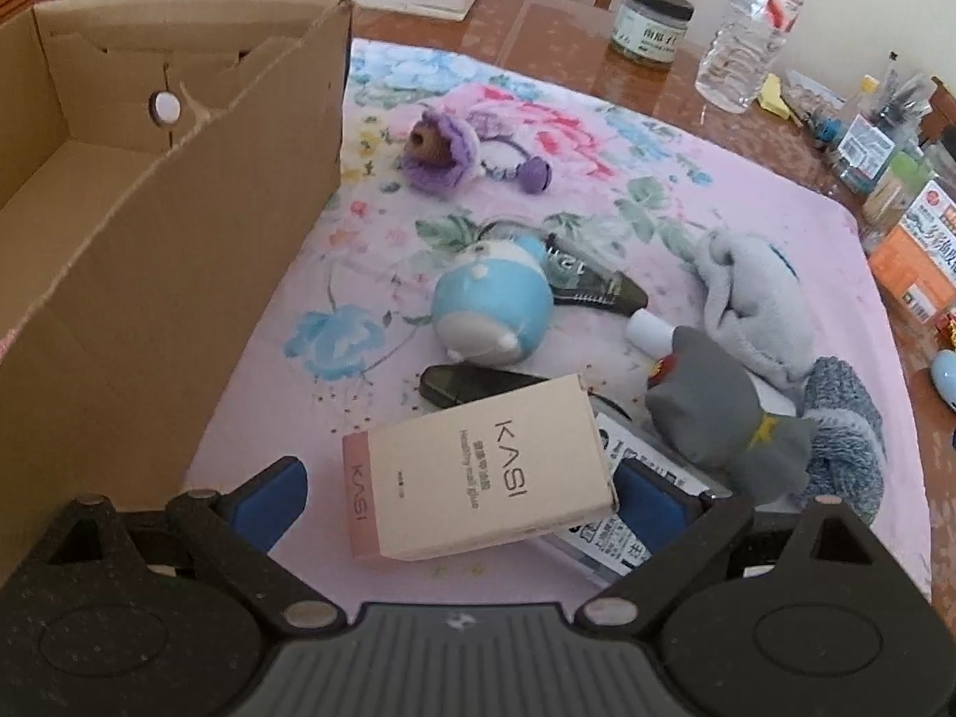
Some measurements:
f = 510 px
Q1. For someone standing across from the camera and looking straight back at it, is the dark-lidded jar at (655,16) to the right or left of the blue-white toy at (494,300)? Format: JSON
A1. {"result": "left"}

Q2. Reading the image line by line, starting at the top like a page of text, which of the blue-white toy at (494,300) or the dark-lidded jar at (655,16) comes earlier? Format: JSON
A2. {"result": "the dark-lidded jar"}

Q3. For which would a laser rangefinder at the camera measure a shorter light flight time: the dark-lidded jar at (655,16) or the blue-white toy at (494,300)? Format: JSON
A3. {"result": "the blue-white toy"}

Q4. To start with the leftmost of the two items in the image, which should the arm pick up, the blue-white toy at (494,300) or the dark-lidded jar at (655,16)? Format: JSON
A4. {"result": "the blue-white toy"}

